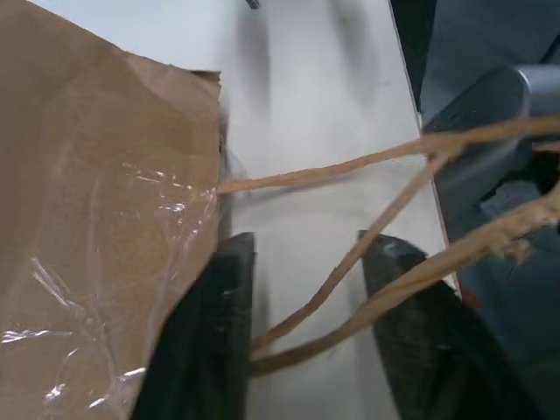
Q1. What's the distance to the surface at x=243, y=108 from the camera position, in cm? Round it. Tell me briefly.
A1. The surface at x=243, y=108 is at a depth of 19 cm.

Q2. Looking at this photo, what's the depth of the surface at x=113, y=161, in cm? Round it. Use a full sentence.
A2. Looking through the camera, the surface at x=113, y=161 is about 13 cm away.

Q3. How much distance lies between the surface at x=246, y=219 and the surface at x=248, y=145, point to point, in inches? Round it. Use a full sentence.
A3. The vector from the surface at x=246, y=219 to the surface at x=248, y=145 has a length of 2 in.

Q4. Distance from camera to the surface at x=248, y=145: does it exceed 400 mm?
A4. No.

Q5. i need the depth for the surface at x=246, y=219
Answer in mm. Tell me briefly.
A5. The surface at x=246, y=219 is at a depth of 143 mm.

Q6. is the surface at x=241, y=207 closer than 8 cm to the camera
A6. No.

